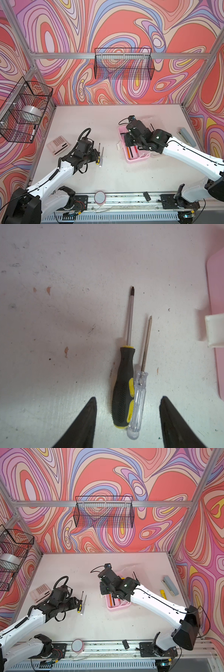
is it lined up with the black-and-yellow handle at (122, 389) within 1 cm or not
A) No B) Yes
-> A) No
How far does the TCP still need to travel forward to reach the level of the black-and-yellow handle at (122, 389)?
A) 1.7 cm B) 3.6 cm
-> B) 3.6 cm
